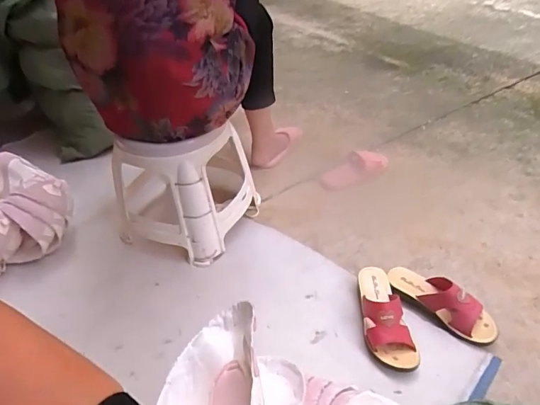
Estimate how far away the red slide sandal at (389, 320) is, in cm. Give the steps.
Edges: (364, 267), (400, 369)
Real size: about 21.3 cm
Apparent size = sqrt((400 - 364)^2 + (369 - 267)^2) = 108 px
Focal length: about 420 px
Depth = focal length * real size / apparent size = 420 * 21.3 / 108 = 82.8 cm
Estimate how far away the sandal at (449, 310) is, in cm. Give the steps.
Edges: (397, 266), (495, 339)
Real size: about 24.8 cm
Apparent size = sqrt((495 - 397)^2 + (339 - 266)^2) = 122 px
Depth = focal length * real size / apparent size = 420 * 24.8 / 122 = 85.4 cm
